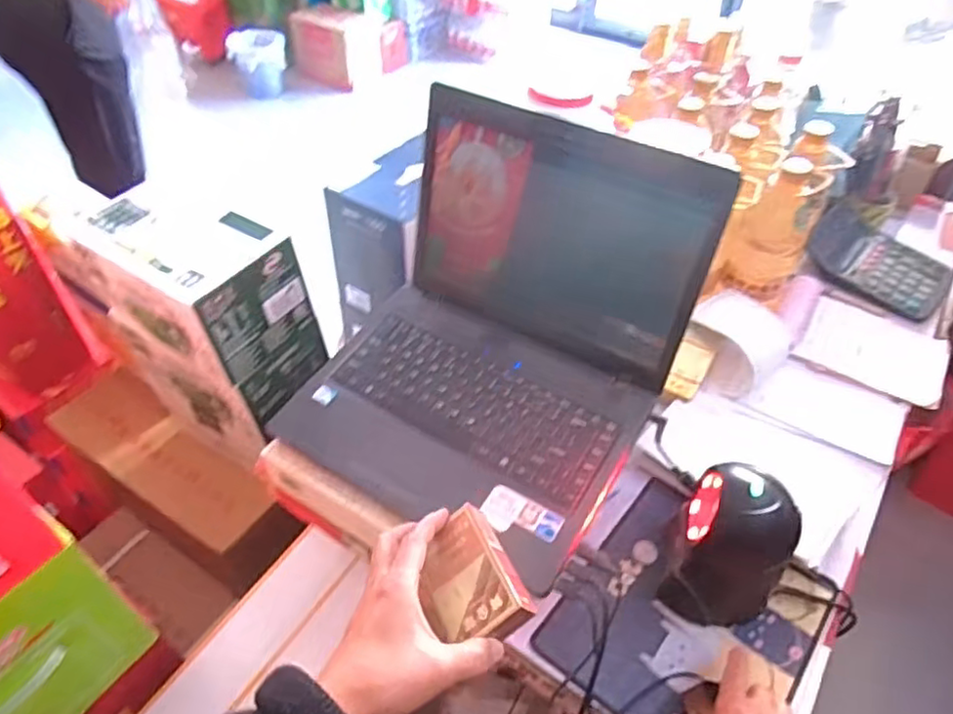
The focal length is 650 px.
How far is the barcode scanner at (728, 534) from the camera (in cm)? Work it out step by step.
Opposite edges: (768, 474), (693, 624)
Real size ≈ 15.4 cm
Size in the image = sqrt((768 - 693)^2 + (624 - 474)^2) = 168 px
Distance = focal length * real size / size in the image = 650 * 15.4 / 168 = 59.6 cm
